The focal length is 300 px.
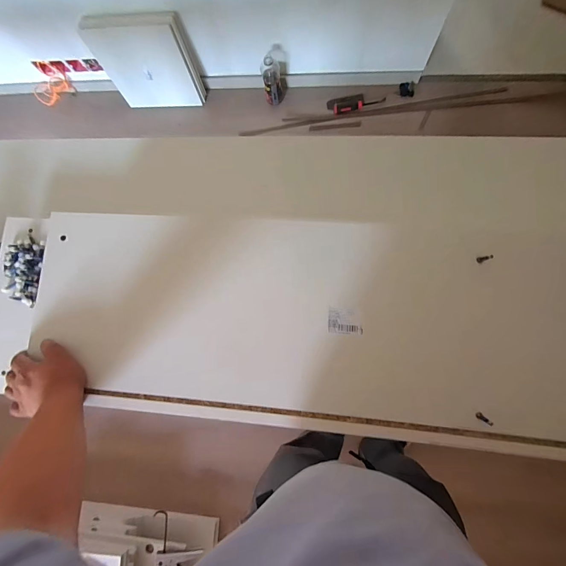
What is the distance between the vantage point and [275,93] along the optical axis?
158.4 cm

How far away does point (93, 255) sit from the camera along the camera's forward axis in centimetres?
58.5

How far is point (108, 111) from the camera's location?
1846mm

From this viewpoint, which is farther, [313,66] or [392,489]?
[313,66]

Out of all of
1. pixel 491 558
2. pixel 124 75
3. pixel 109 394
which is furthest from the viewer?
pixel 124 75

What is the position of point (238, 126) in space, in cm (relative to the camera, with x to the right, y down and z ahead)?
(-24.0, -84.3, 163.4)

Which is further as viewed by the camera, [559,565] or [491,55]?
[491,55]

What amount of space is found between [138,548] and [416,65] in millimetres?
2482

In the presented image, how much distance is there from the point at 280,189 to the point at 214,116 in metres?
1.13

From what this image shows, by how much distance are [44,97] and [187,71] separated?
1.01 metres

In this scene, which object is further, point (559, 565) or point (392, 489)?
point (559, 565)

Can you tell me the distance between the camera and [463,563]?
11.31 inches

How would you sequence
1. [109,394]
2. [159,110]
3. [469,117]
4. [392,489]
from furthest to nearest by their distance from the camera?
1. [469,117]
2. [159,110]
3. [109,394]
4. [392,489]

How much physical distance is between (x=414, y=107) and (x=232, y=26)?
101.1 cm

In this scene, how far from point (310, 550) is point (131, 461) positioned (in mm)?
1450

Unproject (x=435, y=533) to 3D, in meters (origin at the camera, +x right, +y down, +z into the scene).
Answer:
(0.160, 0.263, 0.318)

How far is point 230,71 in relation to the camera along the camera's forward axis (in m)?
1.65

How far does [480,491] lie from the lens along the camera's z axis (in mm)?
939

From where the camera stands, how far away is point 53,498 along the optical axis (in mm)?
320

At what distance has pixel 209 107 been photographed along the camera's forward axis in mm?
1692

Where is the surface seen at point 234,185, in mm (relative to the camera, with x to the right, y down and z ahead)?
(-129, -258, 803)

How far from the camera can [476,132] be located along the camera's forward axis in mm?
2016

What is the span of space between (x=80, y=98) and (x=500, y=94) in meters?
2.53
